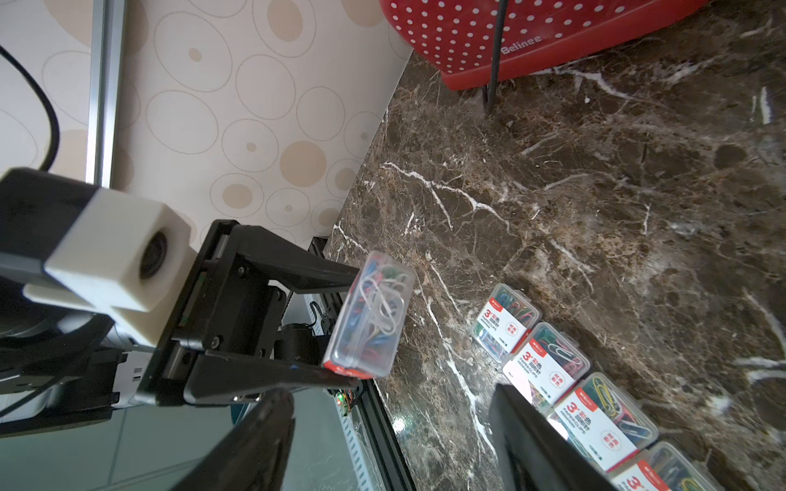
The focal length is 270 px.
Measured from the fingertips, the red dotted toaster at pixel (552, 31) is 13 inches away.
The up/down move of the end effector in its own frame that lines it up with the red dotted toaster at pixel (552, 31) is 6 inches up.
